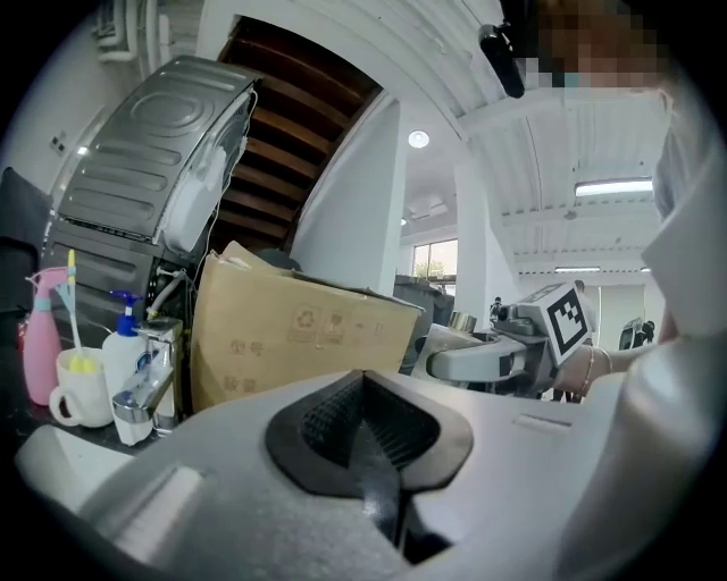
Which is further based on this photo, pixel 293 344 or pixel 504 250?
pixel 504 250

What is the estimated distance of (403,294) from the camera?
1.058 m

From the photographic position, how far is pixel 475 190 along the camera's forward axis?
128.8 cm

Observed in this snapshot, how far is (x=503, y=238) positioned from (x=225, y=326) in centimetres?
435.7

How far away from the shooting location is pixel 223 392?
0.749 feet

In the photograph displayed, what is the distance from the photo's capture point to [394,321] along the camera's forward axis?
1.463ft

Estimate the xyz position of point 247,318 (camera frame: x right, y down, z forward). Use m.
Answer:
(-0.191, 0.049, 0.248)

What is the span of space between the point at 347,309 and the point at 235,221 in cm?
205.4

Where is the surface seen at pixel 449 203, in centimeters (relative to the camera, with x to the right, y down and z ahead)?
(153.6, -152.4, 270.4)

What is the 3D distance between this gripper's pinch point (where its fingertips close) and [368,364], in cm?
33.7

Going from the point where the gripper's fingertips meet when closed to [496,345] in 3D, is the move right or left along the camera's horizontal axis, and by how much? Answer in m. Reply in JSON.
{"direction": "right", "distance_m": 0.117}

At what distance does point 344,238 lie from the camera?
3.619 ft

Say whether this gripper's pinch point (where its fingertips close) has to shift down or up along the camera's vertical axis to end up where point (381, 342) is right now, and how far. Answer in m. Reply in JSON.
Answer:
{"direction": "down", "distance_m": 0.086}

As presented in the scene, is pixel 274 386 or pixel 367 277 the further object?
pixel 367 277

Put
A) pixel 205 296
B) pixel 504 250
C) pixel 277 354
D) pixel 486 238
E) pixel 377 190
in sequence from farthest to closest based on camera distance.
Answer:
pixel 504 250 → pixel 486 238 → pixel 377 190 → pixel 277 354 → pixel 205 296

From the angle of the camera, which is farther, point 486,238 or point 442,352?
point 486,238

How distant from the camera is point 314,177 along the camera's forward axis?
4.926 feet

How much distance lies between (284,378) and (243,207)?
1992 mm

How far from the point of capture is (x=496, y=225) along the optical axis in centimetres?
265.7

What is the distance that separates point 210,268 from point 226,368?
171 millimetres

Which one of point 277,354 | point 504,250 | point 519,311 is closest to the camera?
point 519,311

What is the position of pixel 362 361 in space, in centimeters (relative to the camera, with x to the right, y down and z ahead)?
(-0.2, 18.0, 40.1)

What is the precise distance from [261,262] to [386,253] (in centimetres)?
57.3

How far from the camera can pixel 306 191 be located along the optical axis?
165.9 centimetres

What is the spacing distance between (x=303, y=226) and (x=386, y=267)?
5.444 ft

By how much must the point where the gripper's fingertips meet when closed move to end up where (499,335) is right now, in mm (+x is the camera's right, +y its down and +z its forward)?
(152, 2, 57)

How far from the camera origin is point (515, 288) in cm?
408.2
